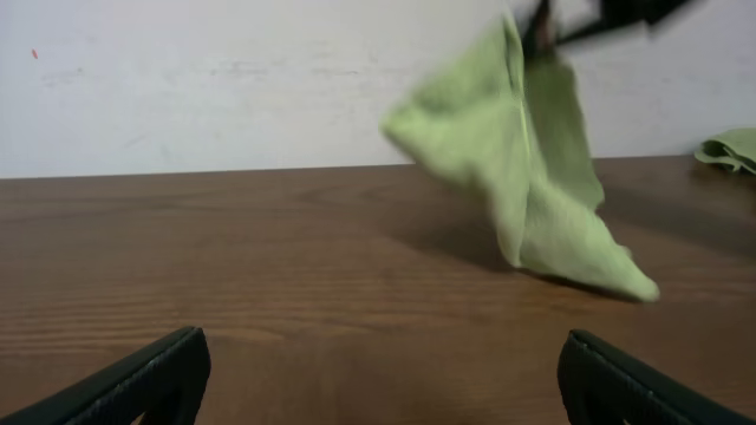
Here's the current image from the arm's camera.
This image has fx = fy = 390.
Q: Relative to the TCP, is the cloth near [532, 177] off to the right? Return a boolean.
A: True
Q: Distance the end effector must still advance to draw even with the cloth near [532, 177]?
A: 241 mm ahead.
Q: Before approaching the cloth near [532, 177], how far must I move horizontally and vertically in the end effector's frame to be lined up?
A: The gripper should go 132 mm to the right and 46 mm down.
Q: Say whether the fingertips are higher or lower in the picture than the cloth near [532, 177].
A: In the picture, the fingertips appear lower than the cloth near [532, 177].
